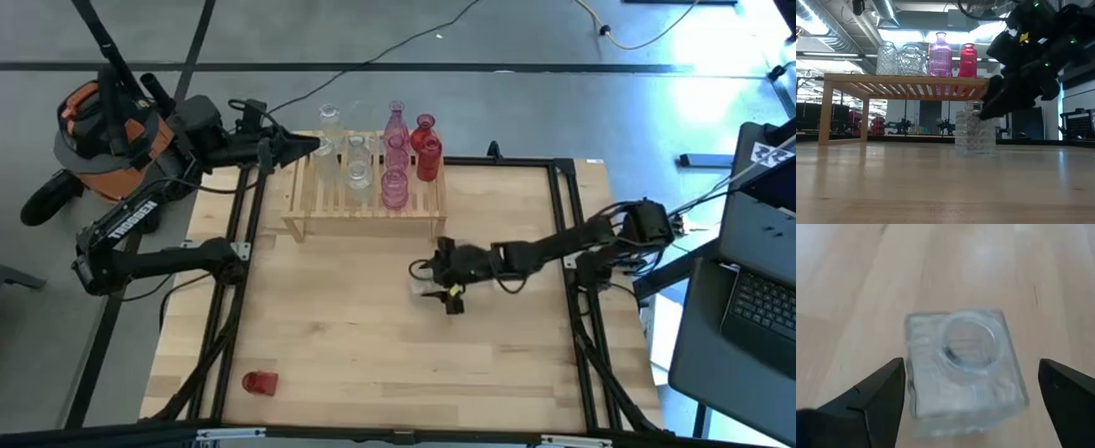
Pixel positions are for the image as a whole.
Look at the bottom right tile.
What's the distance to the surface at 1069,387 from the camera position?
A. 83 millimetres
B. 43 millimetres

A. 83 millimetres

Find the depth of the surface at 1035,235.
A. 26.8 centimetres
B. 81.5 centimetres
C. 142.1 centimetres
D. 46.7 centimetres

A. 26.8 centimetres

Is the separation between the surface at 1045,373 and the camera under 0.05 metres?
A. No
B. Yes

A. No

